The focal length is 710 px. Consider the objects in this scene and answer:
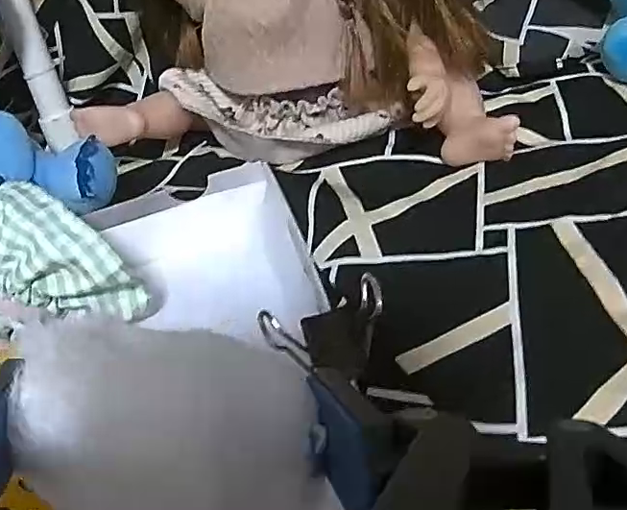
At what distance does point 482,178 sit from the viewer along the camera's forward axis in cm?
33.5

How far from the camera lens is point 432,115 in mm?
350

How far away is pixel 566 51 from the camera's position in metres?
0.400

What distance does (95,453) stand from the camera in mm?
111

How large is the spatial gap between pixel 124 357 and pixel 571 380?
0.518 feet

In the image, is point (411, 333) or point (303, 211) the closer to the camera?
point (411, 333)

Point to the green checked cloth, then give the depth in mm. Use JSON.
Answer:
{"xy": [63, 256], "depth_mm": 244}

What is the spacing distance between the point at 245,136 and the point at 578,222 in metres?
0.190

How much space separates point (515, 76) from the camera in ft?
1.318

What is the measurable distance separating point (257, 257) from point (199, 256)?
27mm

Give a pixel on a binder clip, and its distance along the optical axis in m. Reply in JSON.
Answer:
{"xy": [332, 333], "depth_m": 0.217}

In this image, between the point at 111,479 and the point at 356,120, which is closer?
the point at 111,479

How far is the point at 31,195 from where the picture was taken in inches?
10.11

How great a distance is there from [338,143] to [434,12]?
0.085 meters

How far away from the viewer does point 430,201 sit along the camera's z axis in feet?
1.078

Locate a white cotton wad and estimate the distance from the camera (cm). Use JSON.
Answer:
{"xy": [169, 429], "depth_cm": 11.5}

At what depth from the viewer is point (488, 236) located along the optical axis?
11.61 inches

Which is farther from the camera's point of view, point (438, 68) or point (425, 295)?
point (438, 68)

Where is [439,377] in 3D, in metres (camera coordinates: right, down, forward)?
(0.043, 0.041, 0.237)

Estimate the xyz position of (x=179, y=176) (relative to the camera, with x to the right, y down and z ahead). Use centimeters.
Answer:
(-7.6, -4.5, 40.3)
